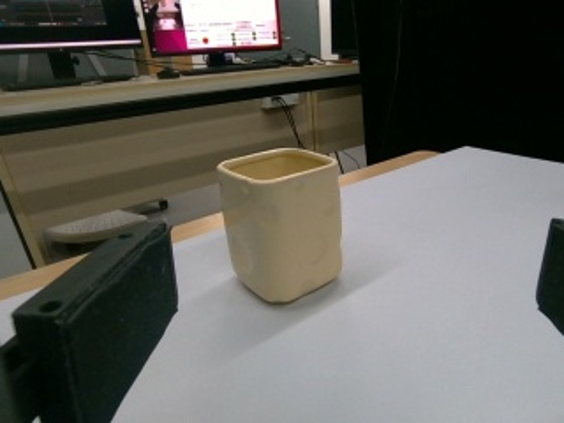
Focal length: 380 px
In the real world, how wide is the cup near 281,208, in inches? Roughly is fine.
Approx. 4 inches.
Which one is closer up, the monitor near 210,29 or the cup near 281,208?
The cup.
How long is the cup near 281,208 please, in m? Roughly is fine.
Approx. 0.14 metres.
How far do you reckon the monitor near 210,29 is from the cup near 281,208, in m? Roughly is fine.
Approx. 1.72 metres.
